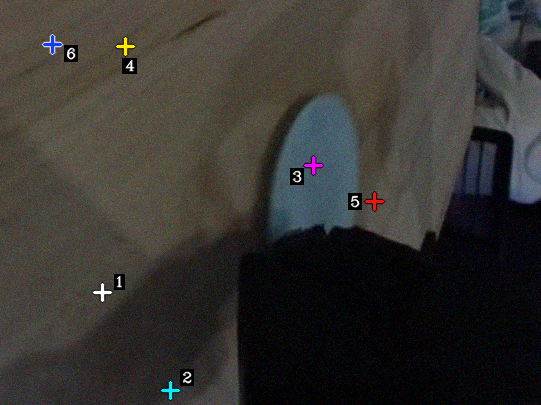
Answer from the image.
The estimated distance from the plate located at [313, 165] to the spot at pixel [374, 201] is 14.5 cm.
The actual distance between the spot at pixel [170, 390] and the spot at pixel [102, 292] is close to 6.0 cm.
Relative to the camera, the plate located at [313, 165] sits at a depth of 24.3 cm.
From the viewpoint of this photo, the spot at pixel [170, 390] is 16.7 cm away.
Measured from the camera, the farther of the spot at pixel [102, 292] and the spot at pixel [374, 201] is the spot at pixel [374, 201].
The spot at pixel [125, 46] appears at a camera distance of 12.6 cm.
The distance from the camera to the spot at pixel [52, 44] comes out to 10.6 cm.
